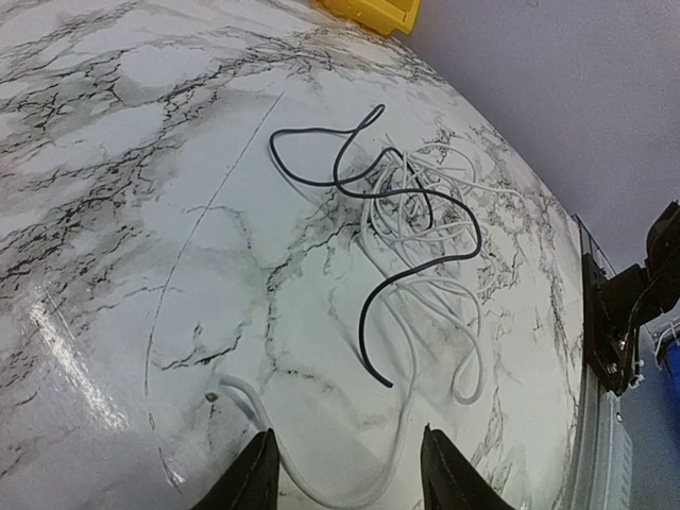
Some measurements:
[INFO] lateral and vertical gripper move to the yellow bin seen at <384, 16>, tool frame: Right by 4 centimeters, then up by 21 centimeters
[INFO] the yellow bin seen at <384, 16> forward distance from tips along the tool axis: 40 centimeters
